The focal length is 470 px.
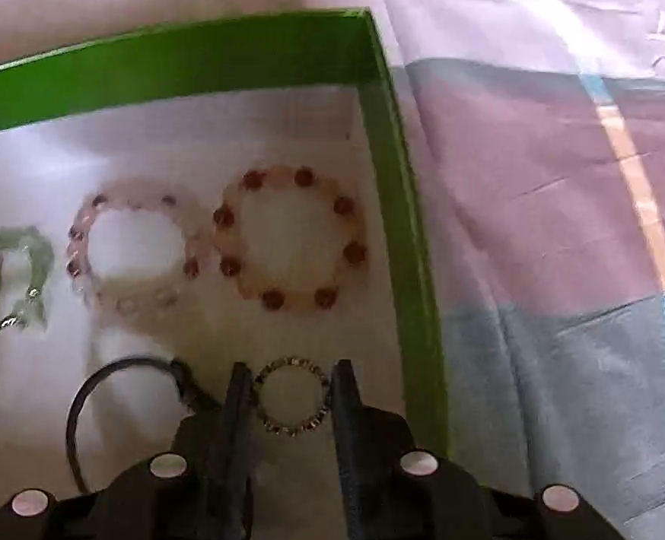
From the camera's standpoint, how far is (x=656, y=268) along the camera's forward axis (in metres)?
0.182

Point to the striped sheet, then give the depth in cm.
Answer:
(645, 189), 19.4 cm

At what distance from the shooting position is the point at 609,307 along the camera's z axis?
175mm

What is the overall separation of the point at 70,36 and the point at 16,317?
0.159 meters

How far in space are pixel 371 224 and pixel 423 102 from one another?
6.8cm

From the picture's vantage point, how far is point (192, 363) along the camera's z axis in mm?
161

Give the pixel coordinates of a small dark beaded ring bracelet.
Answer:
[292, 397]

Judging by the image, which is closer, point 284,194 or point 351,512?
point 351,512

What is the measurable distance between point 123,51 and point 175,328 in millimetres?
98

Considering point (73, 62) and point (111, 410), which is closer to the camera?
point (73, 62)

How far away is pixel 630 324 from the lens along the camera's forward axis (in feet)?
0.570

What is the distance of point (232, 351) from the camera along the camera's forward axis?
0.163 metres

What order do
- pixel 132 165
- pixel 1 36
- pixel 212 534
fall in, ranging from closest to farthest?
pixel 212 534 < pixel 132 165 < pixel 1 36

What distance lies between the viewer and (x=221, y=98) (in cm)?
15.1

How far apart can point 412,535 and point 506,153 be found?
17.0 centimetres

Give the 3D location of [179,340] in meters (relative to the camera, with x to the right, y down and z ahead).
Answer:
(-0.055, 0.026, 0.163)

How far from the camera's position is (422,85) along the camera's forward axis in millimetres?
202

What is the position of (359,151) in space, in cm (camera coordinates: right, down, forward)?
(1.1, -4.6, 17.9)

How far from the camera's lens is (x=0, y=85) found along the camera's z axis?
12.1cm
